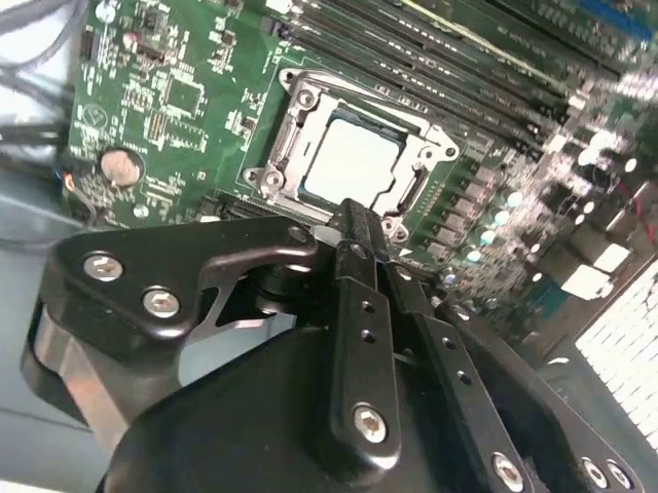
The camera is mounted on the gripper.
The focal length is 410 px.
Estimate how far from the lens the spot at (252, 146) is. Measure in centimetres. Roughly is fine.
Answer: Roughly 22 centimetres.
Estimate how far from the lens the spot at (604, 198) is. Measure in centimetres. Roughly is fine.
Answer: Roughly 23 centimetres.
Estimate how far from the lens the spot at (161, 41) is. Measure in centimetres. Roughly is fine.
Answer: Roughly 20 centimetres.
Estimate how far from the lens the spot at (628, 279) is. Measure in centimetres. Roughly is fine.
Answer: Roughly 23 centimetres.
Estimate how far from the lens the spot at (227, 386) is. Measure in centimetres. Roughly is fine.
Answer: Roughly 7 centimetres.
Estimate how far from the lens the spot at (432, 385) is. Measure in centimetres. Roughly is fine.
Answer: Roughly 8 centimetres.
